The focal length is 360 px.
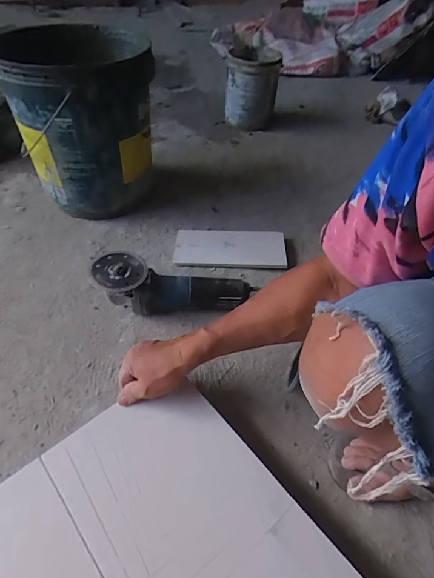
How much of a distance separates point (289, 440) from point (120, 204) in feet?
2.006

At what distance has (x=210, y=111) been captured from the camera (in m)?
1.272

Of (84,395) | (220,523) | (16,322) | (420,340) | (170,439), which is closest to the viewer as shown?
(420,340)

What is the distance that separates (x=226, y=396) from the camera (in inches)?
23.15

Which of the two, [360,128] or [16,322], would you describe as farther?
[360,128]

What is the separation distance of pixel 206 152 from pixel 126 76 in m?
0.443

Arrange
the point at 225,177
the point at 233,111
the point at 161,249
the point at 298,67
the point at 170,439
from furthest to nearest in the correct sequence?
the point at 298,67 > the point at 233,111 > the point at 225,177 > the point at 161,249 > the point at 170,439

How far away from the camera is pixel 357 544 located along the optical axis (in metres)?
0.465

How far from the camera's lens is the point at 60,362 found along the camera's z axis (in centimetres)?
60.4

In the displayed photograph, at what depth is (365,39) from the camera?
55.53 inches

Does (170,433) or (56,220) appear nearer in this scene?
(170,433)

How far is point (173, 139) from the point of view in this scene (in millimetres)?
1106

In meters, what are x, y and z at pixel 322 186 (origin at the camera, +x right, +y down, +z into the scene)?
(0.288, -0.278, 0.993)

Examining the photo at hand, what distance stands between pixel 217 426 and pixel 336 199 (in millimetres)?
680

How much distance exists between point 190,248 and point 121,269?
0.679 feet

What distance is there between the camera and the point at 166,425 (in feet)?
1.675

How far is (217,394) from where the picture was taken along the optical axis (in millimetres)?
589

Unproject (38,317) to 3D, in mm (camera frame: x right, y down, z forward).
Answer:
(-320, 50, 653)

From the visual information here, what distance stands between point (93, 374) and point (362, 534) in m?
0.446

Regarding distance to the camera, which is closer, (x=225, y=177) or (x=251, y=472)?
(x=251, y=472)

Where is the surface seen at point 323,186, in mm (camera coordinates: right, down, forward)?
(290, -280, 996)

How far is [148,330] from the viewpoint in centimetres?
66.0

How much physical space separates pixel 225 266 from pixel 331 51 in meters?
1.223
